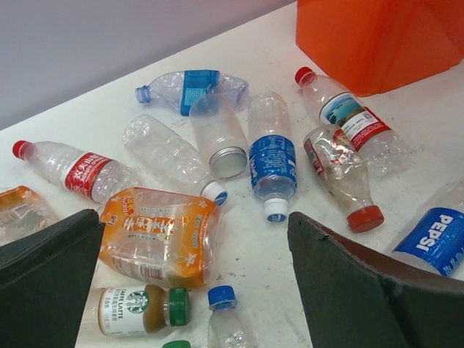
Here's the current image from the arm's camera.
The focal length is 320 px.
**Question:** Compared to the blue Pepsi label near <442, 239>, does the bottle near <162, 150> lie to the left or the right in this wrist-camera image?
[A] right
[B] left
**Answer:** B

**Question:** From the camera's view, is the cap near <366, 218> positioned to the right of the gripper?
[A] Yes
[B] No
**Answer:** A

